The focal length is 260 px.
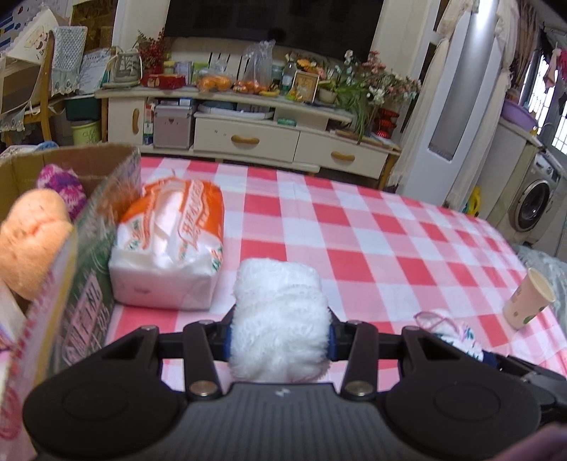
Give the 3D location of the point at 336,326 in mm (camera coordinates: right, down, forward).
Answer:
(23, 33, 107)

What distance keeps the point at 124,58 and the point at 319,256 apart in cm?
158.0

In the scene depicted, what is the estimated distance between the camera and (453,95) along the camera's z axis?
104.7 centimetres

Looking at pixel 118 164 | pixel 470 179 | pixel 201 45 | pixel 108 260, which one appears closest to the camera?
pixel 108 260

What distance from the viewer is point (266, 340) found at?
101 millimetres

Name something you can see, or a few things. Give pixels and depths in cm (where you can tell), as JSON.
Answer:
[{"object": "purple-and-white knitted ball", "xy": [60, 184], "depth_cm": 19.2}, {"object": "worktop", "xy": [372, 241], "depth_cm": 36.6}, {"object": "orange-and-white tissue pack", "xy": [170, 244], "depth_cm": 19.2}, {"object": "orange soft ball", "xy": [32, 241]}, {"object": "cardboard box", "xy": [71, 220]}]

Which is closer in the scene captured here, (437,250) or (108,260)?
(108,260)

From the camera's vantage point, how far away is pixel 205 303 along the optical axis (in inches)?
8.61

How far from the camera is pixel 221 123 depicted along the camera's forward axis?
1206 mm

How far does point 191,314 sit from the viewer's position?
0.221 m

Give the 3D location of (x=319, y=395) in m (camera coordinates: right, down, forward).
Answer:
(0.009, 0.036, 0.057)

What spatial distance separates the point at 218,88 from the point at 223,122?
183mm

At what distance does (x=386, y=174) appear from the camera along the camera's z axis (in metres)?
1.473

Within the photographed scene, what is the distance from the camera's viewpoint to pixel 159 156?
4.266 feet

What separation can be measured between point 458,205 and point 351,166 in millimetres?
721

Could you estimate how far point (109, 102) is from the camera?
105.0cm

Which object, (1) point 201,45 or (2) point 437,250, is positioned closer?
(2) point 437,250

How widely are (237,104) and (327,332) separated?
4.604ft
